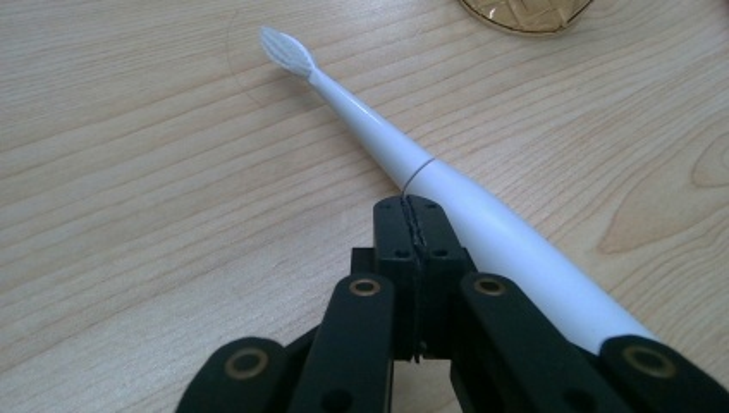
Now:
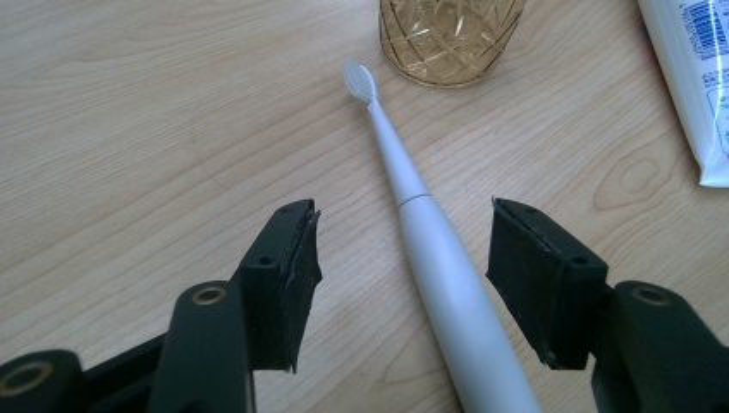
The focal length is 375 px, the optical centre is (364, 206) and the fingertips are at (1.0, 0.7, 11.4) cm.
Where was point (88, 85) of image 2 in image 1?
out of view
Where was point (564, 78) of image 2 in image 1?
[653, 44]
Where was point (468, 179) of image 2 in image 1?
[548, 133]
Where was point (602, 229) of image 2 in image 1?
[702, 208]
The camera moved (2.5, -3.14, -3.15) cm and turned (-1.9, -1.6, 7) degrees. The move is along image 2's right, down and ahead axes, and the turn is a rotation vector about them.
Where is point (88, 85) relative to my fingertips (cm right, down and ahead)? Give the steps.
Match in image 1: out of view, so can't triangulate
Depth by eye ≈ 20.4 cm
Right of the camera ≈ -15.2 cm
Down from the camera ≈ -6.7 cm
Offset = (right, down, depth) - fingertips = (-15.2, -6.7, 20.4) - (1.0, 0.7, 11.4) = (-16.2, -7.4, 9.0) cm
Between the fingers? no
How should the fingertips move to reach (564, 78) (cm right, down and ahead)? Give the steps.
Match in image 1: (653, 44)
Lens distortion: small
With the camera's turn undone = (653, 44) rotated by (1.9, 1.6, -7) degrees = (651, -11)
Shift in y = -11 - 78 = -89 px
Pixels from centre = -11 - 206 = -217 px
Depth = (focal length × move down - pixels from centre × move ahead) / shift = (375 × (-3.14) - (-217) × (-3.15)) / (-89) = (-1177.5 - 683.55) / (-89) = -1861.05 / (-89) = 20.9 cm
Right of the camera ≈ 11.3 cm
Down from the camera ≈ -7.2 cm
Offset = (right, down, depth) - fingertips = (11.3, -7.2, 20.9) - (1.0, 0.7, 11.4) = (10.3, -7.9, 9.5) cm
Between the fingers? no
